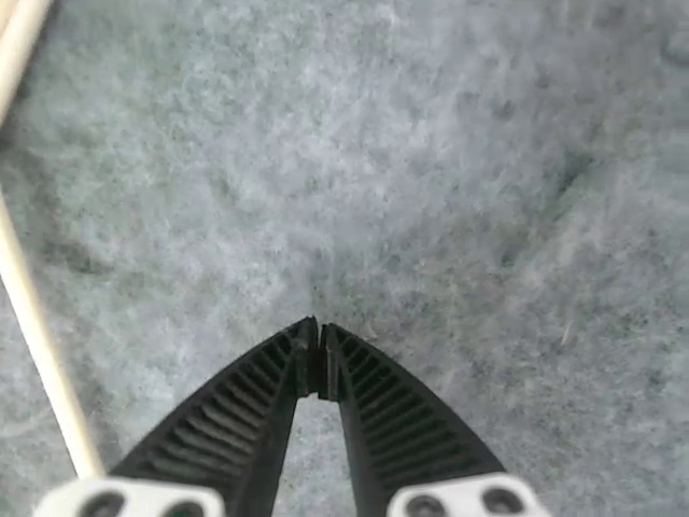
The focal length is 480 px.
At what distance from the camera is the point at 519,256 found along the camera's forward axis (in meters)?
0.123

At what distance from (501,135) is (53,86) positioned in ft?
0.362

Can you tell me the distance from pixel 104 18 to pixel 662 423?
6.84 inches

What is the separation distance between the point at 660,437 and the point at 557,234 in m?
0.061

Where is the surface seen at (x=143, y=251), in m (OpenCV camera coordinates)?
(-0.054, -0.002, 0.124)

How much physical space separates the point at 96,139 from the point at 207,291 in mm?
46

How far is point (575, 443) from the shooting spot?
0.422ft

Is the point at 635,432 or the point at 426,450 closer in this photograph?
the point at 426,450

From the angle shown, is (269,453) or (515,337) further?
(515,337)

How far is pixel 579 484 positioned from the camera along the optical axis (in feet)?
0.426

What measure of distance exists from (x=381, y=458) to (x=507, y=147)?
0.262ft

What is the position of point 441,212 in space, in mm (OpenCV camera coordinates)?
(22, -12, 122)

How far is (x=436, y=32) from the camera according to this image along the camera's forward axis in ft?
0.385

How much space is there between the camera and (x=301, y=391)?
0.109 metres

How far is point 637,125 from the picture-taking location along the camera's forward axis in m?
0.120

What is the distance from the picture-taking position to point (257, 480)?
3.18 inches

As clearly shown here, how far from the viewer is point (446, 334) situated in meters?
0.126

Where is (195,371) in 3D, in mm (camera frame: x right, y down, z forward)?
(-42, 29, 127)

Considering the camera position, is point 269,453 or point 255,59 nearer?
point 269,453

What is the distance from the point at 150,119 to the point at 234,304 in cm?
5.0

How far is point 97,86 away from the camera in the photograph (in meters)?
0.119
